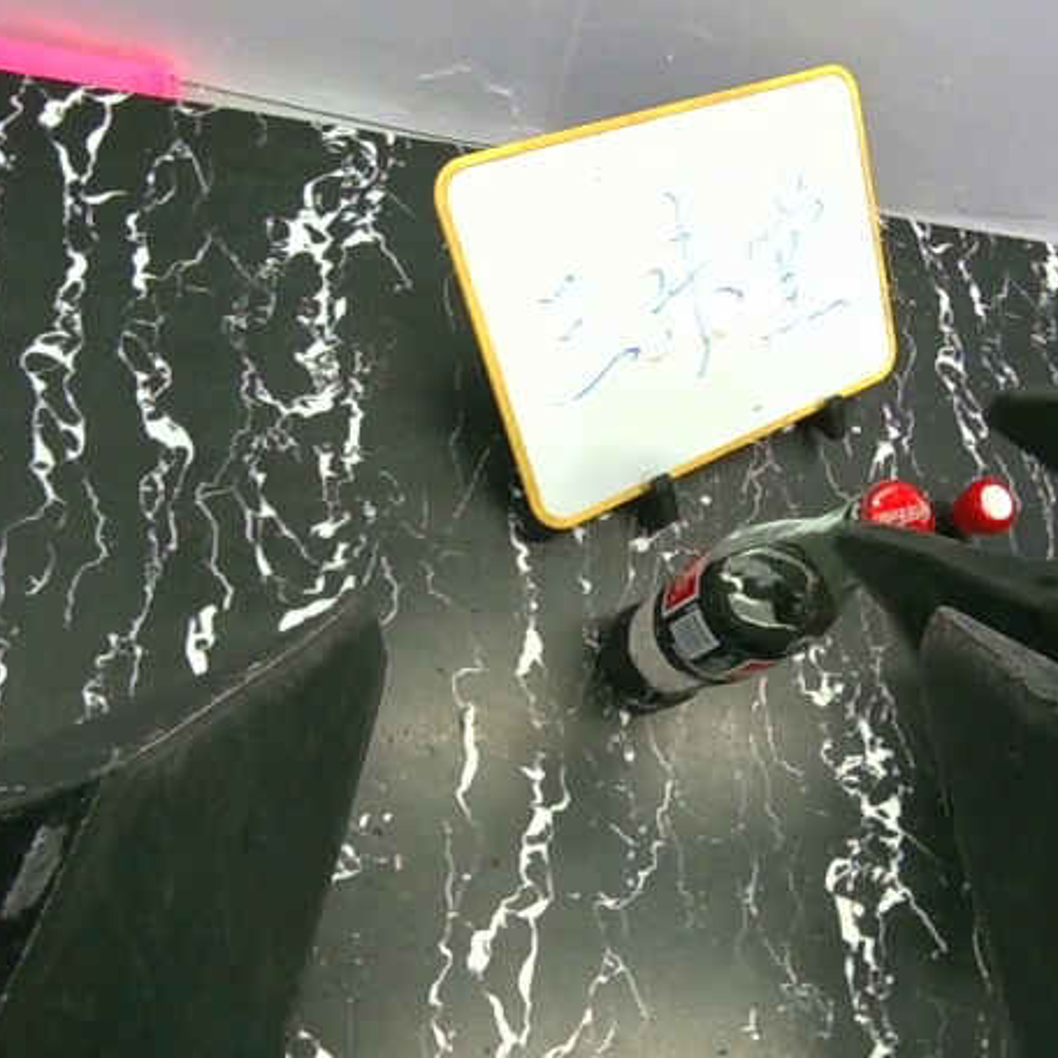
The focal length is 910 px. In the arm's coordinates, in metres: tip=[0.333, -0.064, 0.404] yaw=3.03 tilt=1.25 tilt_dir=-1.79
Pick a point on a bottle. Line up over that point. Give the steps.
Bottle: pixel (755, 599)
Spot straight below the gripper: (422, 780)
Gap right in the picture ~ 0.110 m
Gap up in the picture ~ 0.063 m
Picture right, in the arm's axes = (cos(yaw), sin(yaw)) = (cos(3.03), sin(3.03)) = (-0.994, 0.111)
Picture up, in the arm's axes = (-sin(yaw), cos(yaw)) = (-0.111, -0.994)
Move = gap right * picture right + gap up * picture up = 0.110 * (-0.994, 0.111) + 0.063 * (-0.111, -0.994) = (-0.116, -0.050) m
Target = tip + move = (0.333, -0.064) + (-0.116, -0.050) = (0.217, -0.114) m
Distance to move = sqrt((-0.116)**2 + (-0.050)**2) = 0.126 m
Lined up to begin with (within 0.02 m)? 0.126 >= 0.02, so no
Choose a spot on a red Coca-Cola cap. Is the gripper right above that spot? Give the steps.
Red Coca-Cola cap: pixel (894, 502)
Spot straight below the gripper: (422, 780)
Gap right in the picture ~ 0.119 m
Gap up in the picture ~ 0.075 m
Picture right, in the arm's axes = (cos(yaw), sin(yaw)) = (cos(3.03), sin(3.03)) = (-0.994, 0.111)
Picture up, in the arm's axes = (-sin(yaw), cos(yaw)) = (-0.111, -0.994)
Move = gap right * picture right + gap up * picture up = 0.119 * (-0.994, 0.111) + 0.075 * (-0.111, -0.994) = (-0.127, -0.061) m
Target = tip + move = (0.333, -0.064) + (-0.127, -0.061) = (0.206, -0.125) m
Distance to move = sqrt((-0.127)**2 + (-0.061)**2) = 0.141 m
Lined up (within 0.02 m)? 0.141 >= 0.02, so no
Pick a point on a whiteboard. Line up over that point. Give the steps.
Whiteboard: pixel (671, 270)
Spot straight below the gripper: (422, 780)
Gap right in the picture ~ 0.108 m
Gap up in the picture ~ 0.288 m
Picture right, in the arm's axes = (cos(yaw), sin(yaw)) = (cos(3.03), sin(3.03)) = (-0.994, 0.111)
Picture up, in the arm's axes = (-sin(yaw), cos(yaw)) = (-0.111, -0.994)
Move = gap right * picture right + gap up * picture up = 0.108 * (-0.994, 0.111) + 0.288 * (-0.111, -0.994) = (-0.139, -0.274) m
Target = tip + move = (0.333, -0.064) + (-0.139, -0.274) = (0.194, -0.338) m
Distance to move = sqrt((-0.139)**2 + (-0.274)**2) = 0.307 m
Lined up to begin with (within 0.02 m)? 0.307 >= 0.02, so no
